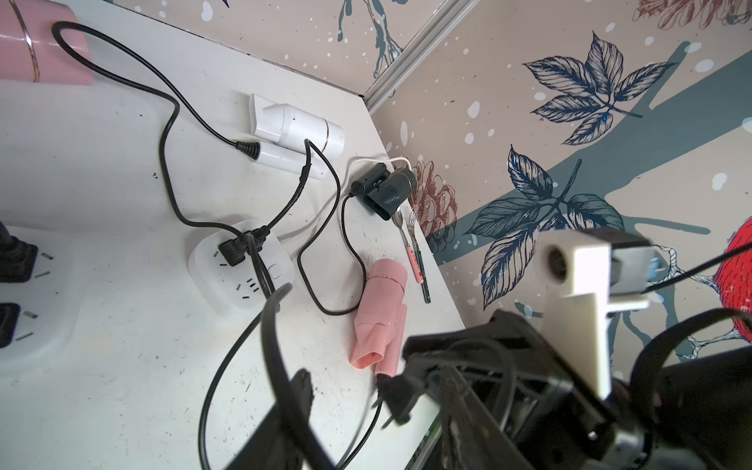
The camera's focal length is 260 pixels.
**Question:** Tool tip moves 20 millimetres along its heading. Still short of the black plug at (x=400, y=400) afterwards? Yes or no?
**Answer:** yes

**Question:** How far above or below the gripper's pointing line is the black plug at (x=400, y=400) in the wrist camera image (mm)? No need to be exact. Digits only. Count down as positive.
**Answer:** 78

**Question:** Work out how far left or right the black plug at (x=400, y=400) is from the claw. (in mm) No need to be exact. Digits only. Positive means right.
**Answer:** 17

